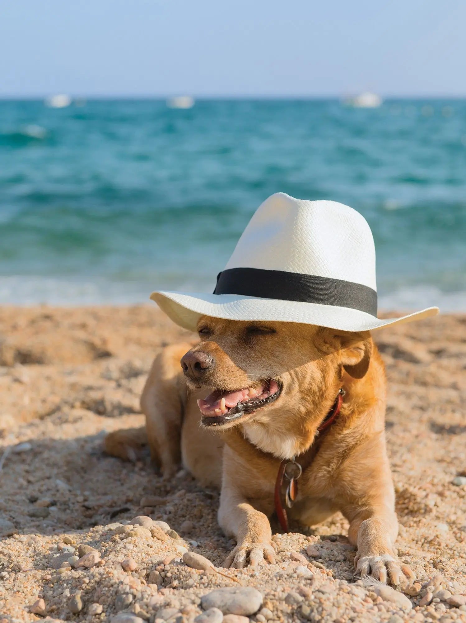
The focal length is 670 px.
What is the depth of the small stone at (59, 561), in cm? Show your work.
Edge pixels: (50, 561), (72, 556)
Real size ≈ 9.0 cm
Apparent size = √((72 - 50)² + (561 - 556)²) = 23 px
Depth = focal length × real size / apparent size = 670 × 9.0 / 23 = 262.2 cm
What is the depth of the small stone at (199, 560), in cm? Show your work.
Edge pixels: (182, 555), (213, 568)
Real size ≈ 12.6 cm
Apparent size = √((213 - 182)² + (568 - 555)²) = 34 px
Depth = focal length × real size / apparent size = 670 × 12.6 / 34 = 248.3 cm
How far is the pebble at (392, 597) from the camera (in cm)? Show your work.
Edge pixels: (374, 587), (412, 608)
Real size ≈ 15.1 cm
Apparent size = √((412 - 374)² + (608 - 587)²) = 43 px
Depth = focal length × real size / apparent size = 670 × 15.1 / 43 = 235.3 cm
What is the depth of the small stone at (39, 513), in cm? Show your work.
Edge pixels: (27, 512), (49, 512)
Real size ≈ 11.7 cm
Apparent size = 49 - 27 = 22 px
Depth = focal length × real size / apparent size = 670 × 11.7 / 22 = 356.3 cm
